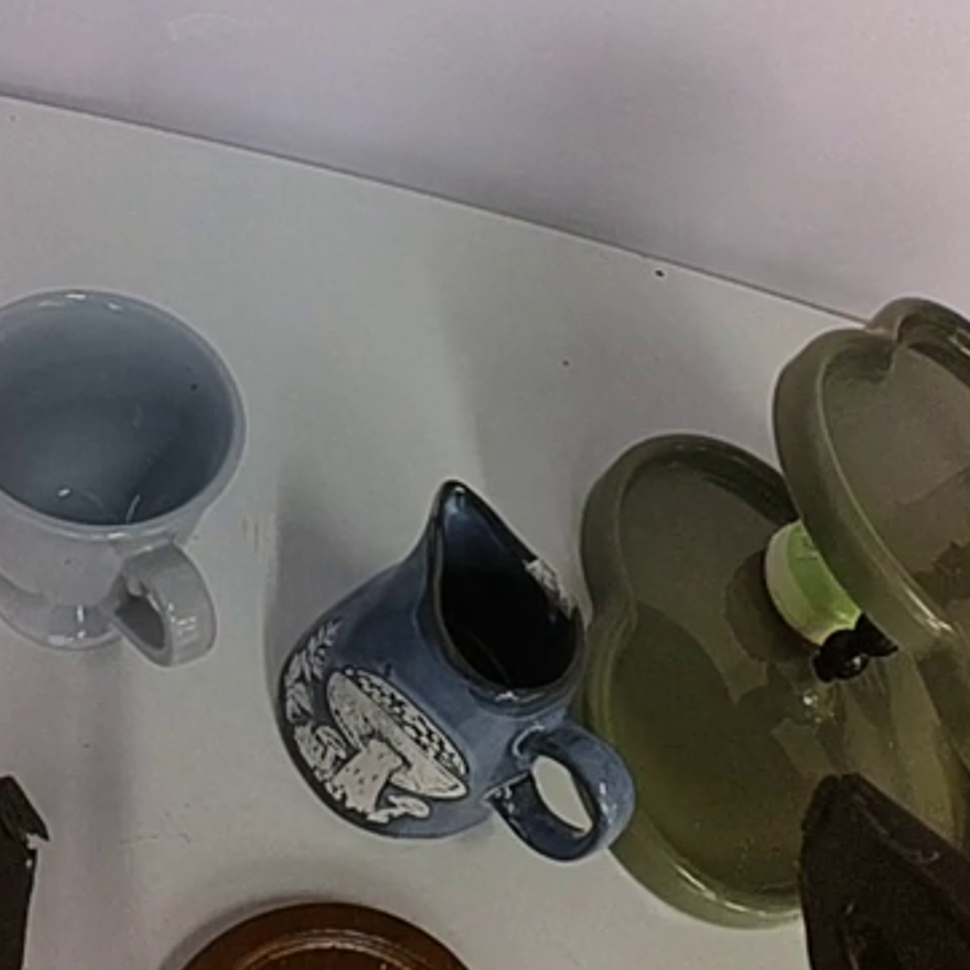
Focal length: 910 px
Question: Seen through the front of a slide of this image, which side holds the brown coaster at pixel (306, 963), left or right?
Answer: left

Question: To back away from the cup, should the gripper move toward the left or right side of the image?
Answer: right

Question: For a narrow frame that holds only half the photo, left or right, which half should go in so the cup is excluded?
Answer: right

